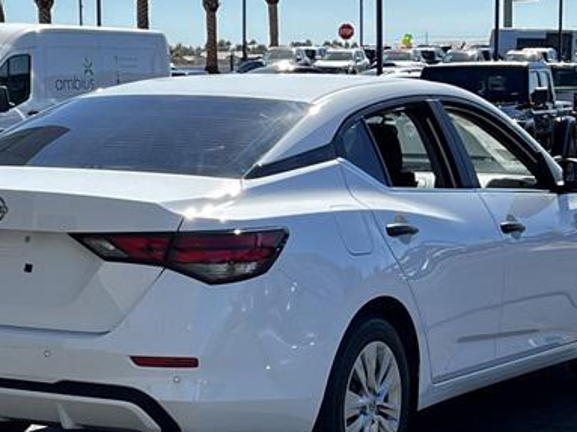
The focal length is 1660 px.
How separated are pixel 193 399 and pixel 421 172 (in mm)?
1843

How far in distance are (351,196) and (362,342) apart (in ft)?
1.86

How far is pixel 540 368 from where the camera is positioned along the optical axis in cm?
744

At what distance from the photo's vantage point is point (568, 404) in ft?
25.9

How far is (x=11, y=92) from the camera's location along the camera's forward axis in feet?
72.6

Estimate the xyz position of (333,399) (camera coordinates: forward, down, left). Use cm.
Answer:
(572, 63, -16)

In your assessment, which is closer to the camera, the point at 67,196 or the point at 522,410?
the point at 67,196

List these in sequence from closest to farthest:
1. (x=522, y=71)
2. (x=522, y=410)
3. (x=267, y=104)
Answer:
(x=267, y=104) → (x=522, y=410) → (x=522, y=71)

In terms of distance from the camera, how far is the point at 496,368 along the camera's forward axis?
6.97 meters

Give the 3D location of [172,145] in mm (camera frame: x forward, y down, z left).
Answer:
(6101, -261, 427)

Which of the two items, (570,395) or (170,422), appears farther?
(570,395)

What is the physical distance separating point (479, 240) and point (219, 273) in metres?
1.71

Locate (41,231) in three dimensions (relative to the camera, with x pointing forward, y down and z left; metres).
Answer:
(5.47, 0.05, 0.82)

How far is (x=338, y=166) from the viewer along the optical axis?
616 centimetres

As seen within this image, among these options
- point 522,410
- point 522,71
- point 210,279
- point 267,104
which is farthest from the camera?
point 522,71

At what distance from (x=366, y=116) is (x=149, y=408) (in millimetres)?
1718

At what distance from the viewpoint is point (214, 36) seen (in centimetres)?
6678

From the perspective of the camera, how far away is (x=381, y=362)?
19.9ft

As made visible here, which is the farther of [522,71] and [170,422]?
[522,71]

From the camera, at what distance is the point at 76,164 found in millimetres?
5990

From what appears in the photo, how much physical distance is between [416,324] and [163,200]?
129cm

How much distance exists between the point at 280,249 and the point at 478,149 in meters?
2.14

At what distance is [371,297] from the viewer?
19.4ft
